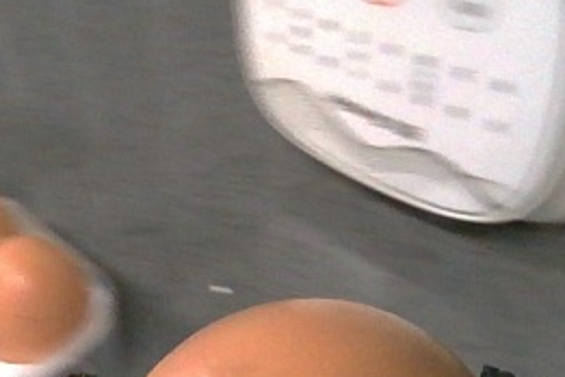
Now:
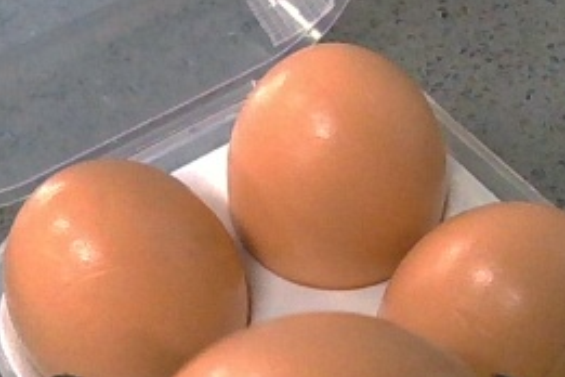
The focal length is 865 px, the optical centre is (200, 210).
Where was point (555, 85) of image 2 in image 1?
[123, 200]
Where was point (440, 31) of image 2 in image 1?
[66, 179]
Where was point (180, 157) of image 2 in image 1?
out of view
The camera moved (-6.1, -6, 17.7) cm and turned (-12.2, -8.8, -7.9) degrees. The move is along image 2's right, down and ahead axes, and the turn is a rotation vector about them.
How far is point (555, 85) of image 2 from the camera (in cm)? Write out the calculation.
In image 1: (123, 200)
Lens distortion: small
With the camera's turn undone = (123, 200) rotated by (12.2, 8.8, 7.9) degrees = (271, 11)
Disparity in x = 271 - 555 = -284 px
Pixels from centre = 271 - 200 = 71 px
Depth = (focal length * move right - pixels from centre * move ahead) / disparity = (865 * (-6.1) - 71 * 17.7) / (-284) = (-5276.5 - 1256.7) / (-284) = -6533.2 / (-284) = 23.0 cm
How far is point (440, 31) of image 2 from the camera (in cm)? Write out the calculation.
In image 1: (66, 179)
Lens distortion: small
With the camera's turn undone = (66, 179) rotated by (12.2, 8.8, 7.9) degrees = (216, -18)
Disparity in x = 216 - 440 = -224 px
Pixels from centre = 216 - 200 = 16 px
Depth = (focal length * move right - pixels from centre * move ahead) / disparity = (865 * (-6.1) - 16 * 17.7) / (-224) = (-5276.5 - 283.2) / (-224) = -5559.7 / (-224) = 24.8 cm
